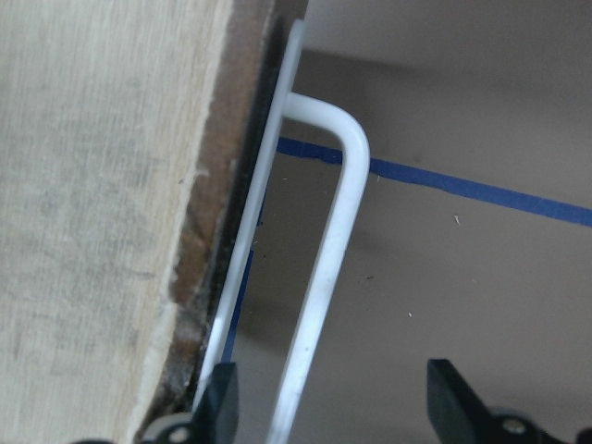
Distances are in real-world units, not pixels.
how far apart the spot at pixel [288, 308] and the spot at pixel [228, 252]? Roughly 6.5 inches.
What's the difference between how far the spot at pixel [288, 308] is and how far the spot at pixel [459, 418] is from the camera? Just about 6.6 inches.
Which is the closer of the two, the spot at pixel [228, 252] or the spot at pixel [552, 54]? the spot at pixel [228, 252]
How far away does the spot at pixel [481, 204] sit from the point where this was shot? Close to 10.2 inches.
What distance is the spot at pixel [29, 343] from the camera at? That's 7.5 inches.
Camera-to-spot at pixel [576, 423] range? Estimated at 10.5 inches.
